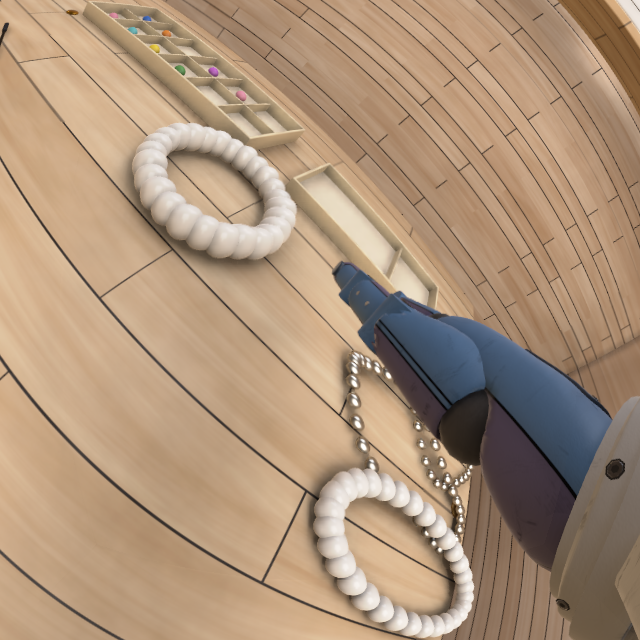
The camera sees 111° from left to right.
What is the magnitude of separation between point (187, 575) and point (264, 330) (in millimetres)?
223

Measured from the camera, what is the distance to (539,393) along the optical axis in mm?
65

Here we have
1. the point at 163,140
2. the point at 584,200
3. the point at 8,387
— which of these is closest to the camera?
the point at 8,387

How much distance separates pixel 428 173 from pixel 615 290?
846mm

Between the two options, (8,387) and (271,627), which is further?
(271,627)

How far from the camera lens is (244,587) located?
0.179 meters

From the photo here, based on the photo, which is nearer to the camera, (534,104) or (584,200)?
(534,104)

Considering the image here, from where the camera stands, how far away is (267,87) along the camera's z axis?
65.1cm

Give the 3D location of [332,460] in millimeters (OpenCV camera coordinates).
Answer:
(12, 132, 292)

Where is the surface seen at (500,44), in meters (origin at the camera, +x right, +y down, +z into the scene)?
(0.543, -0.828, 0.645)

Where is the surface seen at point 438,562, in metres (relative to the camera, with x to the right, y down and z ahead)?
(0.144, 0.296, 0.311)

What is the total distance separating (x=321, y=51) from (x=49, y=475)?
4.021ft

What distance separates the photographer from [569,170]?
776 mm

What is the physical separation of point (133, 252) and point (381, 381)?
12.21 inches

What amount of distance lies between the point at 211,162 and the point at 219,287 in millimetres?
195

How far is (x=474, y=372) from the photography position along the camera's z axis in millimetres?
84

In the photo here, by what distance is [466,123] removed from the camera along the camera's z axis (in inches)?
33.02

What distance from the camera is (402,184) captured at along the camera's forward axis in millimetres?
1032

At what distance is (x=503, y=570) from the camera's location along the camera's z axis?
2.438 ft

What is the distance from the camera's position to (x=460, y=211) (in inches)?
39.68

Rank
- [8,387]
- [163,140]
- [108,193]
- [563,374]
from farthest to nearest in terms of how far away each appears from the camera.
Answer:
1. [163,140]
2. [108,193]
3. [8,387]
4. [563,374]

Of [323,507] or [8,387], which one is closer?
[8,387]

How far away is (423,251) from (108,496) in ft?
2.479
